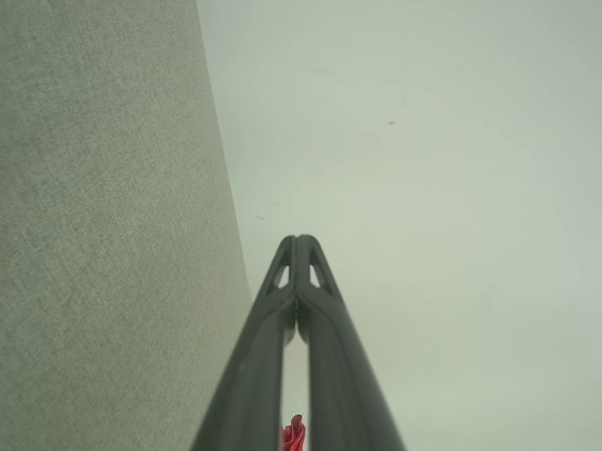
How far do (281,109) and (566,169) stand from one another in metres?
0.488

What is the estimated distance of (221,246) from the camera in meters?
0.357

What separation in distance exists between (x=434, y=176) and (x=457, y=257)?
0.610 feet

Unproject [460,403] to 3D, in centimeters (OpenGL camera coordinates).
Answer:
(42.5, -47.3, -85.0)

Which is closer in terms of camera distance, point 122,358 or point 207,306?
point 122,358

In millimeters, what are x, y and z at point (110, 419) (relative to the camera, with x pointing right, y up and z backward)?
(-109, -111, -177)

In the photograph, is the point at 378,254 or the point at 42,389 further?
the point at 378,254

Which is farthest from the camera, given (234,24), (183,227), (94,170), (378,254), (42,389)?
(378,254)

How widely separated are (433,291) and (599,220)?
1.064 feet

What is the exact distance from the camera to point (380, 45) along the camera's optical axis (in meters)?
0.481

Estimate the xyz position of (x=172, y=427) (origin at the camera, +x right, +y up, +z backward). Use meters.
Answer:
(-0.100, -0.157, -0.243)

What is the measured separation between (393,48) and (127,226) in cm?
45.6

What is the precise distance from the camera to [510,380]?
32.53 inches

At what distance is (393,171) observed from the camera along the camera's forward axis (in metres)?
0.574

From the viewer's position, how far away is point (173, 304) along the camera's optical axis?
9.75 inches

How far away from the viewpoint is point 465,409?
2.796ft

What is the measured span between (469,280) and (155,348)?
2.114 ft

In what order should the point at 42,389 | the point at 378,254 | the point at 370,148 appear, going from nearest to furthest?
the point at 42,389, the point at 370,148, the point at 378,254

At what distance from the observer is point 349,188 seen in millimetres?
592

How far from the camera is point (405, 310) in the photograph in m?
0.730

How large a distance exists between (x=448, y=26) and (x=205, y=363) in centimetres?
53.5

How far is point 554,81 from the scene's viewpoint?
1.594 ft

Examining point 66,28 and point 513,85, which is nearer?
point 66,28
